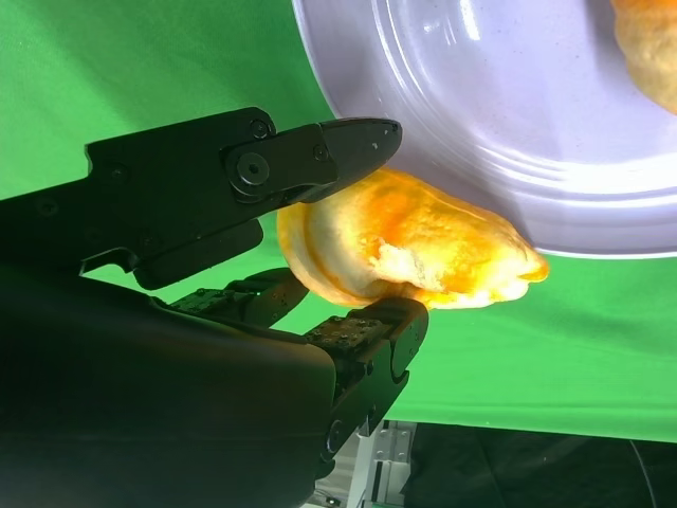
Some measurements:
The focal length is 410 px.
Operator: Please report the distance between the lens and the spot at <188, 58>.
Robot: 15.5 cm
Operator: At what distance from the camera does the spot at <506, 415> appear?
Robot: 33.2 cm
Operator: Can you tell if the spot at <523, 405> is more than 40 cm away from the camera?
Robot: no
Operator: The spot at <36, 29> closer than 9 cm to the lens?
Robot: no
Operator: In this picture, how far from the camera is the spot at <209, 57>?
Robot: 15.4 cm
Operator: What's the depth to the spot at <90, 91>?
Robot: 17.7 cm
